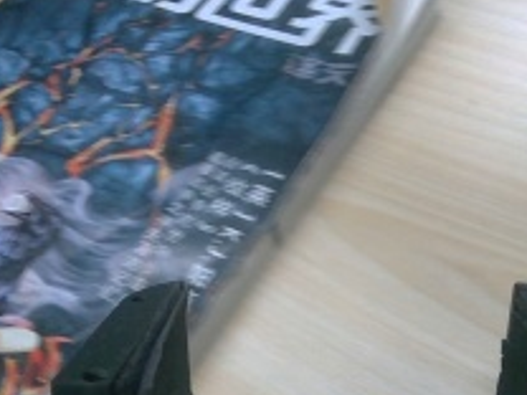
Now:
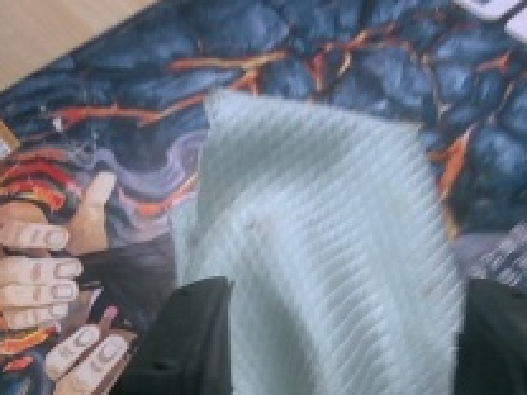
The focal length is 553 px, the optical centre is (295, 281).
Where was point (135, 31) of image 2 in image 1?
out of view
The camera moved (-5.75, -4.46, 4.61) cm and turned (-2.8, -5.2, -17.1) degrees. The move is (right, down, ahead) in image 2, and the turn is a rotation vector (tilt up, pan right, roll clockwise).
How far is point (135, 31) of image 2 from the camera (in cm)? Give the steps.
In image 1: out of view, so can't triangulate
Depth: about 19.8 cm
